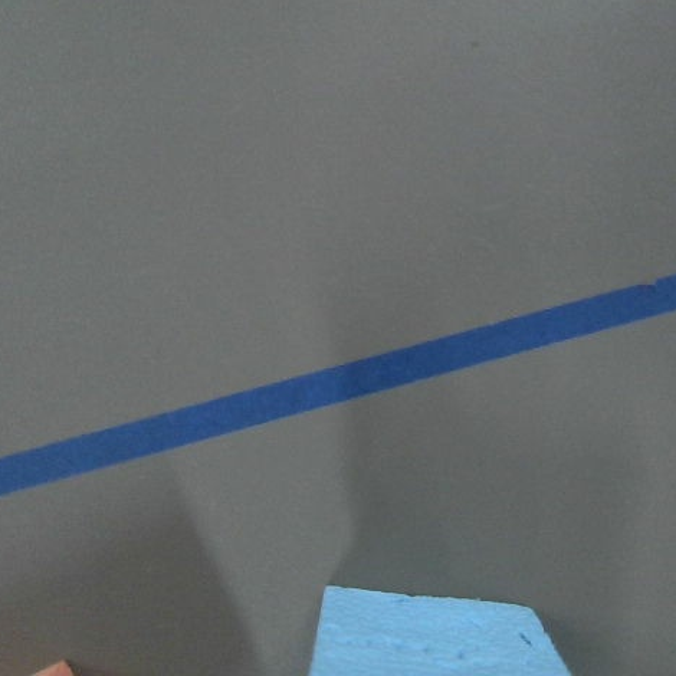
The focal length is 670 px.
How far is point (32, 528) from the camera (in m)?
0.180
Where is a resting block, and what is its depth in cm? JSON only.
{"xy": [373, 633], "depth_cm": 16.0}
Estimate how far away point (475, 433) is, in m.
0.188
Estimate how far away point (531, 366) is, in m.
0.189
